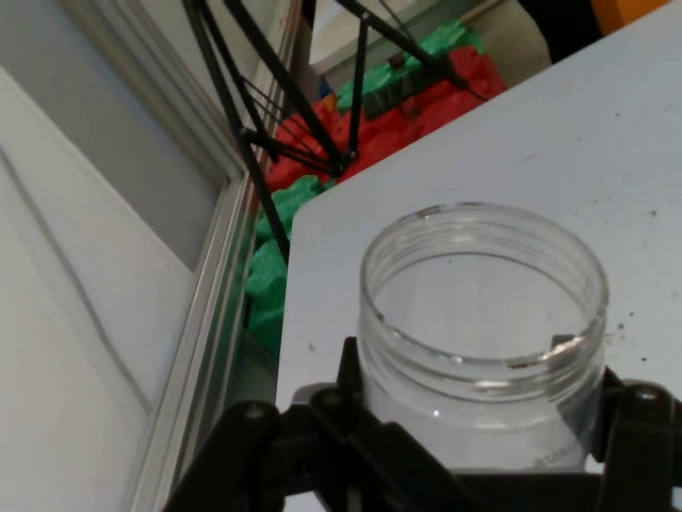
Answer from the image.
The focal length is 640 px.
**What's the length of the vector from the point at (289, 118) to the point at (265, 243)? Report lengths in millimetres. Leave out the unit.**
411

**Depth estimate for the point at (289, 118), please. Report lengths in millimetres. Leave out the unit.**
1265

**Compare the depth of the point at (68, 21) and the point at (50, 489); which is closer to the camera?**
point at (50, 489)

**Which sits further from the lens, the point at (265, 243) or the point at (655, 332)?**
point at (265, 243)

